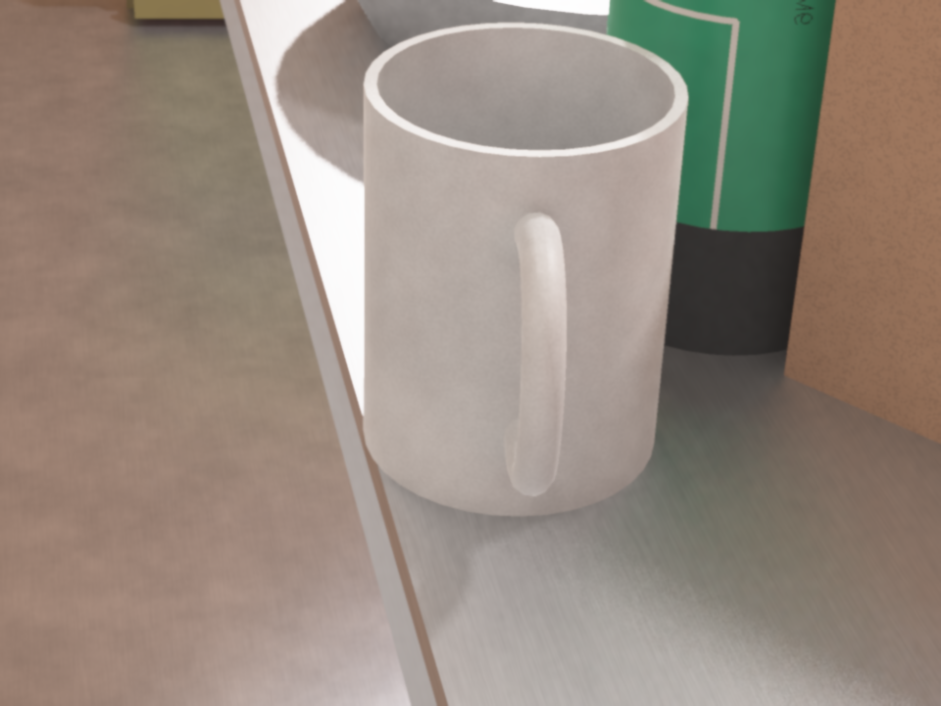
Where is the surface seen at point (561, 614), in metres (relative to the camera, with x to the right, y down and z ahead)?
(0.021, 0.061, 0.445)

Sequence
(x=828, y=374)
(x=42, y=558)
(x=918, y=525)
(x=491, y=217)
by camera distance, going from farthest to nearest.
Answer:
1. (x=42, y=558)
2. (x=828, y=374)
3. (x=918, y=525)
4. (x=491, y=217)

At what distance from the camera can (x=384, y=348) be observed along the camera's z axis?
471 millimetres

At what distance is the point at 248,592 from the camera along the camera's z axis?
1497 mm

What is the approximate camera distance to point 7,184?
6.792 feet

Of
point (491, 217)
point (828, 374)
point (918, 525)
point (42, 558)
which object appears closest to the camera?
point (491, 217)

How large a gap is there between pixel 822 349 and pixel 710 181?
5.6 cm

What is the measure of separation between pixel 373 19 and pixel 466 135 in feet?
0.766

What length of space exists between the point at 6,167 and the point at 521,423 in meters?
1.778

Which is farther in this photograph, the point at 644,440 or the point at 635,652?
the point at 644,440

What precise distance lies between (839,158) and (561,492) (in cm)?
11.4

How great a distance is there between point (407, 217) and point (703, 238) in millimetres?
113

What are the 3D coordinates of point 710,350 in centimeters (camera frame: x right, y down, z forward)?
(6.8, -0.1, 54.4)

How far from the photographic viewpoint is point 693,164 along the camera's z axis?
0.516 meters

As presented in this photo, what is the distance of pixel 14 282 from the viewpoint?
1.893 meters

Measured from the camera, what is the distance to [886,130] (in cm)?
48.3

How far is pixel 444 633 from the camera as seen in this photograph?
17.23 inches

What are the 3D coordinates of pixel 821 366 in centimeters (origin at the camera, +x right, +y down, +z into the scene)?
(9.7, 0.4, 52.6)

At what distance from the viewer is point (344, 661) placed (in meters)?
1.432

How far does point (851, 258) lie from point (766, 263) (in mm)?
30

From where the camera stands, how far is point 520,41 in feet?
1.604

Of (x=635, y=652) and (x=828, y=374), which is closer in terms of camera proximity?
(x=635, y=652)
